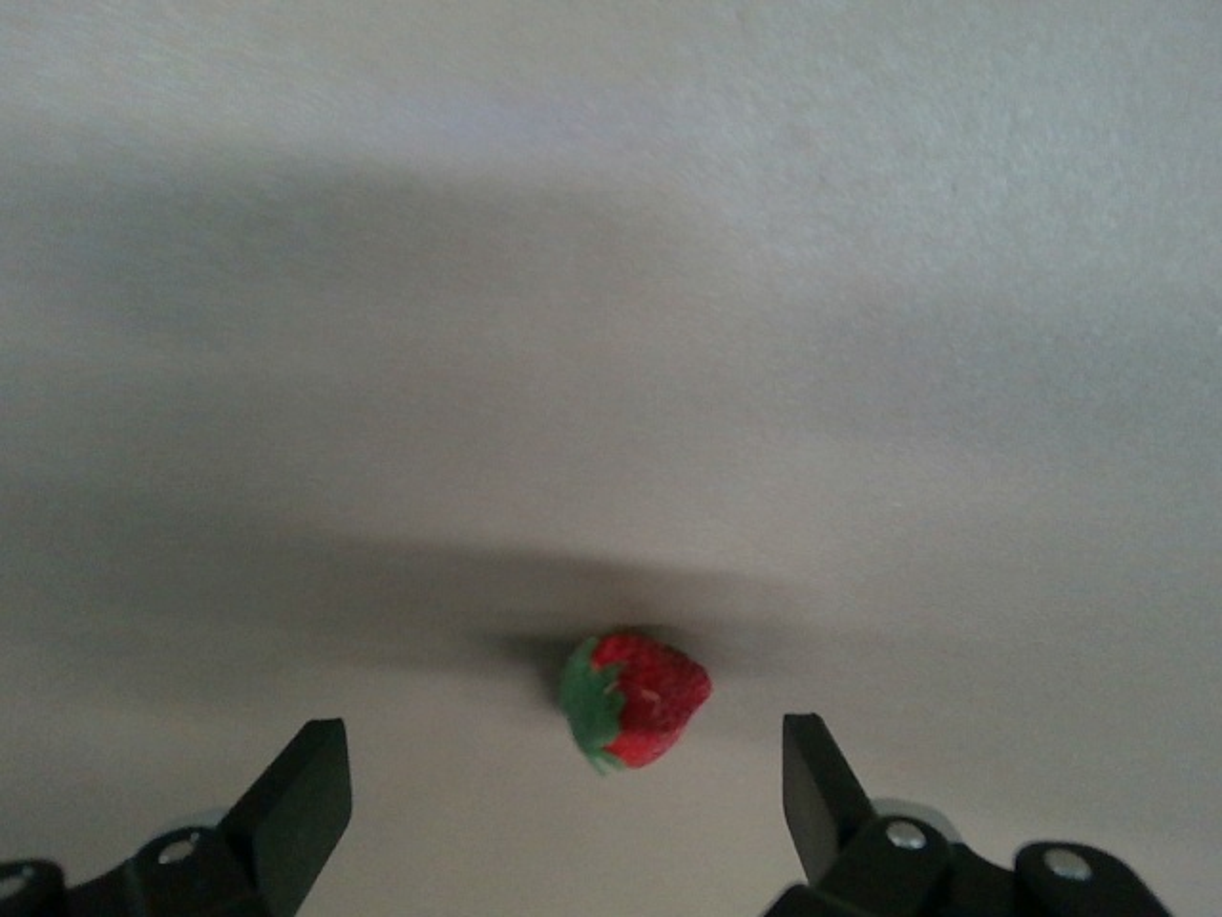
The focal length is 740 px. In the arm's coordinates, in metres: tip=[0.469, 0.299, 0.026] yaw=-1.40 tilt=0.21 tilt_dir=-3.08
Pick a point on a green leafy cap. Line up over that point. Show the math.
Green leafy cap: at (590, 705)
Going straight down, the gripper lands at: (571, 692)
Offset right in the picture ≈ 0.005 m
Offset up in the picture ≈ -0.001 m
Picture right, in the arm's axes = (cos(yaw), sin(yaw)) = (cos(-1.40), sin(-1.40)) = (0.170, -0.985)
Picture up, in the arm's axes = (-sin(yaw), cos(yaw)) = (0.985, 0.170)
Move = offset right · picture right + offset up · picture up = 0.005 · (0.170, -0.985) + (-0.001) · (0.985, 0.170) = (0.000, -0.005) m
Target = tip + move = (0.469, 0.299) + (0.000, -0.005) = (0.469, 0.294) m
Length of the move = √(0.000² + (-0.005)²) = 0.005 m
Lined up to begin with (within 0.02 m)? 0.005 < 0.02, so yes
